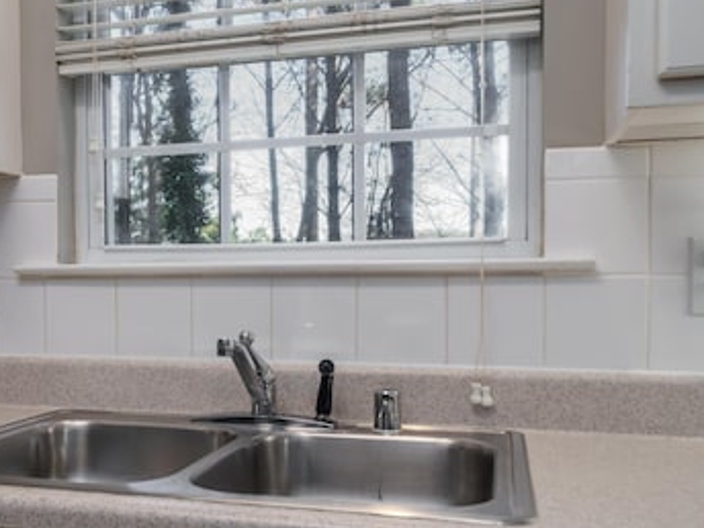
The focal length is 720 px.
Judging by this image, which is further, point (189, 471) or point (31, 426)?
point (31, 426)

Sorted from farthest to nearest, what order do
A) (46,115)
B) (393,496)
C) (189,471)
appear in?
(46,115)
(393,496)
(189,471)

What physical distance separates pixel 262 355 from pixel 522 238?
1.73 feet

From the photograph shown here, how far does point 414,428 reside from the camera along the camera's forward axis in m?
1.26

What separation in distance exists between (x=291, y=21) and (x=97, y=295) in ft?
2.15

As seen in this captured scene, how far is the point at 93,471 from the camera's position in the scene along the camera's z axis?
1.26 metres

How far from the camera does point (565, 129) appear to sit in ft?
4.30

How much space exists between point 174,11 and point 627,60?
905 mm

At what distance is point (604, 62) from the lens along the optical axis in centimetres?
130

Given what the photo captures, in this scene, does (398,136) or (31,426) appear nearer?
(31,426)

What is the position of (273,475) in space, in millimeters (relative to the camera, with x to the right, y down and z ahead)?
(-132, 350, 1182)

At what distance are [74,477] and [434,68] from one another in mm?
1024

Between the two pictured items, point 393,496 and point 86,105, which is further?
point 86,105

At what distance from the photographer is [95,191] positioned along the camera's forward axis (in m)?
1.50

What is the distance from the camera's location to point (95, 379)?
1.36 metres

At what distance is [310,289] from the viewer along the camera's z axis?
4.42 feet

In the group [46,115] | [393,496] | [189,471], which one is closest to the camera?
[189,471]

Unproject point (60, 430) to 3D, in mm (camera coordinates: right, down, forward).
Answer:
(-528, 304, 1244)

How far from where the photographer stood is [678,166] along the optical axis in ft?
4.16

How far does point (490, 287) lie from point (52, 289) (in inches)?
33.2

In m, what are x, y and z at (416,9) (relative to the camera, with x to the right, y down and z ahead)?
(0.11, -0.46, 1.36)

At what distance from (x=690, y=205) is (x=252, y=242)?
2.52 feet

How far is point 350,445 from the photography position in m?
1.19
